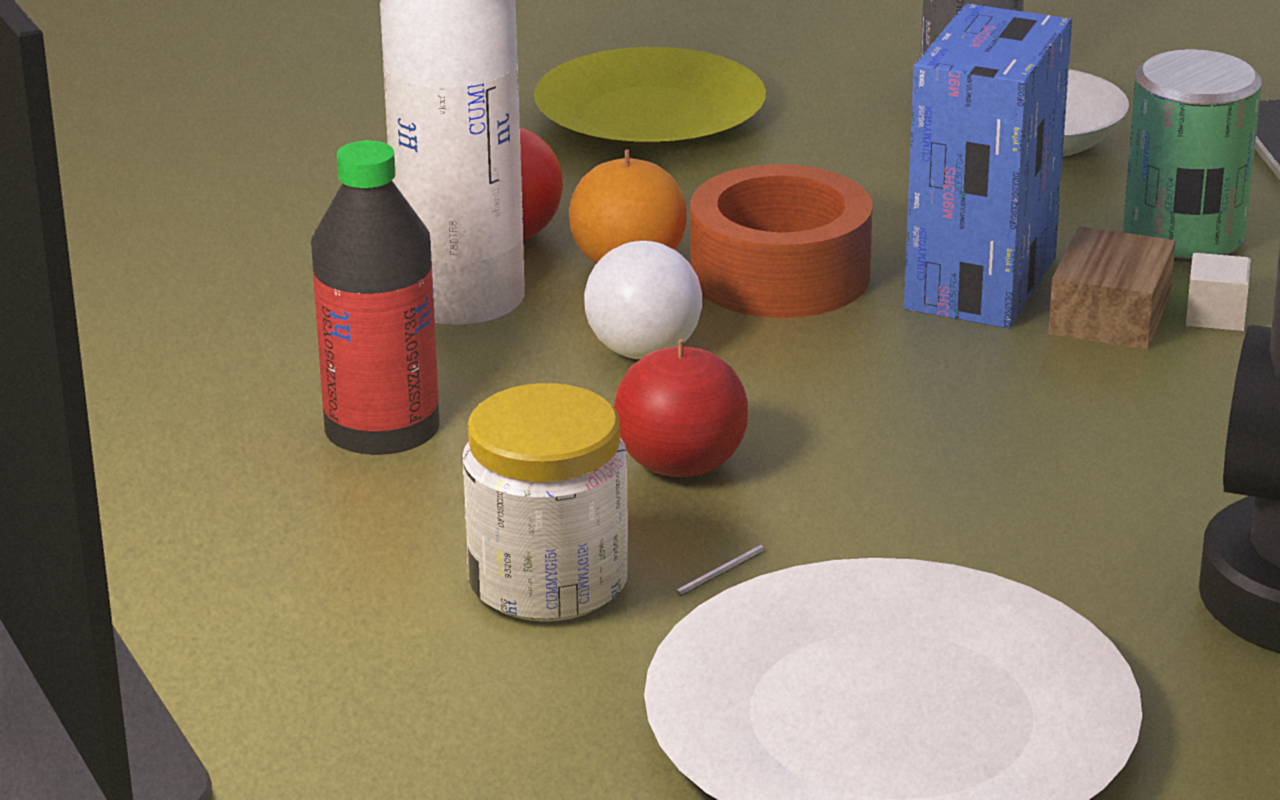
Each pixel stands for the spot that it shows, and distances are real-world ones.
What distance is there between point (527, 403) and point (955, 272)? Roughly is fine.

1 foot

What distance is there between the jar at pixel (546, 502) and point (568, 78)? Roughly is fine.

2 feet

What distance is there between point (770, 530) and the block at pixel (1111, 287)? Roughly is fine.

1 foot

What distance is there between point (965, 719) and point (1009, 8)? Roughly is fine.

2 feet

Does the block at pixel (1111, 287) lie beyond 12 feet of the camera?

No

